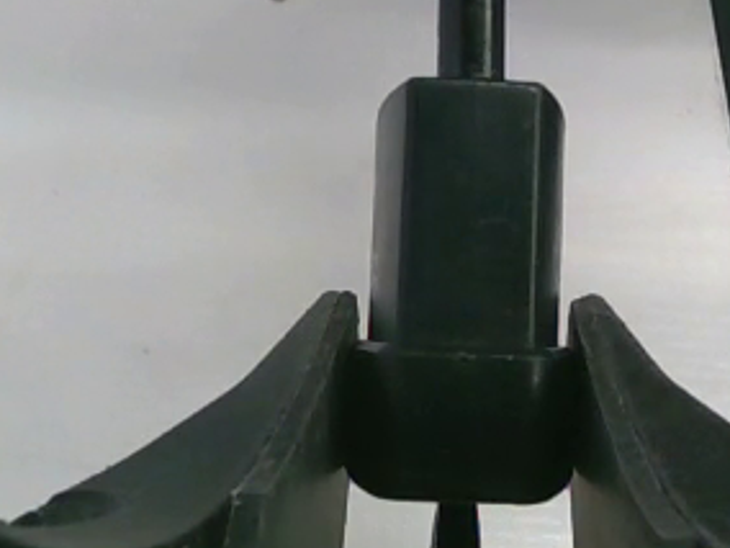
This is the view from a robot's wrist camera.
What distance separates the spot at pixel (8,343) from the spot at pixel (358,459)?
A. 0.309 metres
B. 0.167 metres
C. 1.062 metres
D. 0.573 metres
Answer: B
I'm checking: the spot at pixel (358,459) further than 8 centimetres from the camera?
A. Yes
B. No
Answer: A
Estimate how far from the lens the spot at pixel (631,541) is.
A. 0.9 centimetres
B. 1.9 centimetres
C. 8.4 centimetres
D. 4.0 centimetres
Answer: C
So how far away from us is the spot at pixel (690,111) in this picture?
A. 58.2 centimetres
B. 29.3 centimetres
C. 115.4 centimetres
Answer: B
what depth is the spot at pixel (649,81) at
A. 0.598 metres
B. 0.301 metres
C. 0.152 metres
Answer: B
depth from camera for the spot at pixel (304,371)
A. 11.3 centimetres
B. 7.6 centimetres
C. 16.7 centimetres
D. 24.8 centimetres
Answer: A
